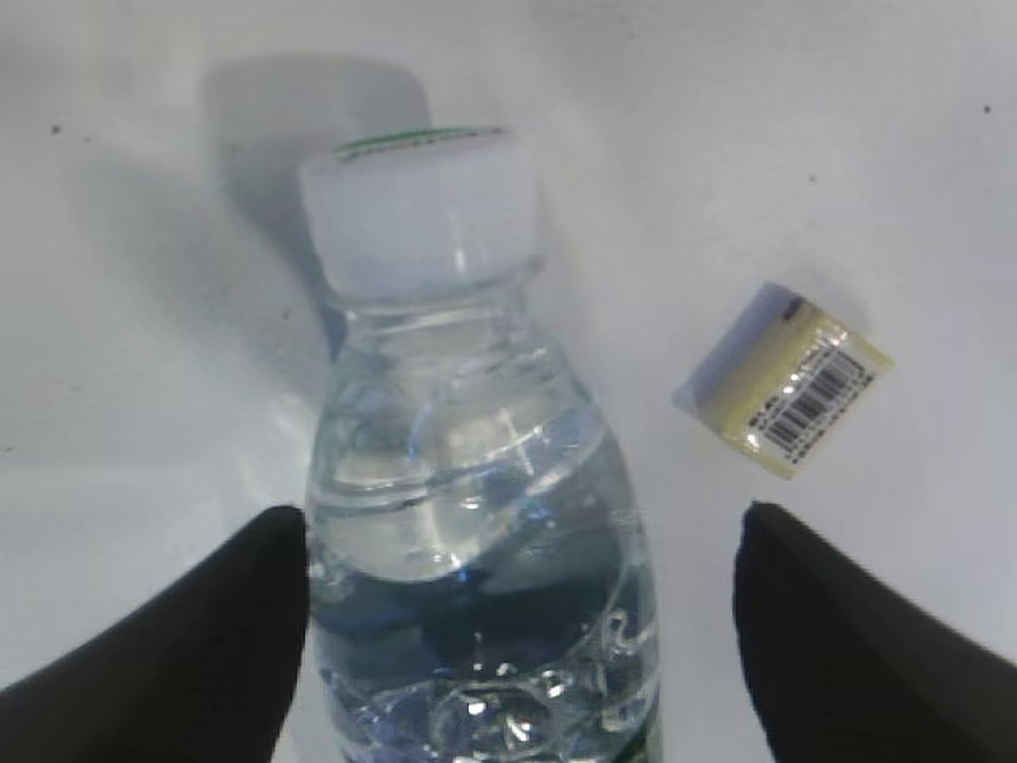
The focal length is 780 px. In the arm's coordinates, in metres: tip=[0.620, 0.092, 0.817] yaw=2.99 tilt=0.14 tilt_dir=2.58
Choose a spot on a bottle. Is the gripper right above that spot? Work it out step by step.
Bottle: at (485, 619)
Going straight down, the gripper lands at: (524, 561)
Offset right in the picture ≈ -0.006 m
Offset up in the picture ≈ -0.005 m
Picture right, in the arm's axes = (cos(yaw), sin(yaw)) = (cos(2.99), sin(2.99)) = (-0.989, 0.151)
Picture up, in the arm's axes = (-sin(yaw), cos(yaw)) = (-0.151, -0.989)
Move = offset right × picture right + offset up × picture up = -0.006 × (-0.989, 0.151) + (-0.005) × (-0.151, -0.989) = (0.007, 0.004) m
New position = tip + move = (0.620, 0.092) + (0.007, 0.004) = (0.627, 0.096) m
Length of the move = √(0.007² + 0.004²) = 0.008 m
Lined up (within 0.02 m)? 0.008 < 0.02, so yes
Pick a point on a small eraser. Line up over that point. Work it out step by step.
Small eraser: at (782, 401)
Going straight down, the gripper lands at: (524, 561)
Offset right in the picture ≈ 0.056 m
Offset up in the picture ≈ 0.007 m
Picture right, in the arm's axes = (cos(yaw), sin(yaw)) = (cos(2.99), sin(2.99)) = (-0.989, 0.151)
Picture up, in the arm's axes = (-sin(yaw), cos(yaw)) = (-0.151, -0.989)
Move = offset right × picture right + offset up × picture up = 0.056 × (-0.989, 0.151) + 0.007 × (-0.151, -0.989) = (-0.056, 0.002) m
New position = tip + move = (0.620, 0.092) + (-0.056, 0.002) = (0.564, 0.094) m
Length of the move = √((-0.056)² + 0.002²) = 0.056 m
Lined up before moving (within 0.02 m)? 0.056 ≥ 0.02, so no
